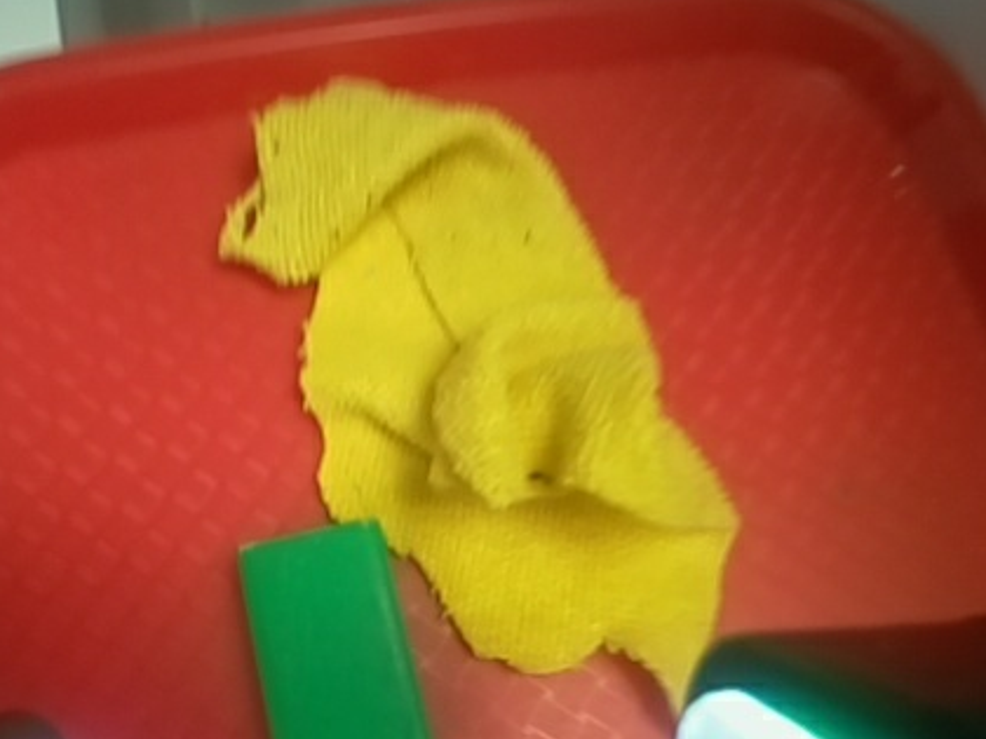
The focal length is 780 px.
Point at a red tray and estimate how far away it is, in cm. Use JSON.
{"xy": [57, 423], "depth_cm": 17.0}
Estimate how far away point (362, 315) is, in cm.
17.3
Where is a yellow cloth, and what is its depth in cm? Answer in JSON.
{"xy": [480, 381], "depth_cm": 14.1}
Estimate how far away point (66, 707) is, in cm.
15.3
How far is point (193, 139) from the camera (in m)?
0.190
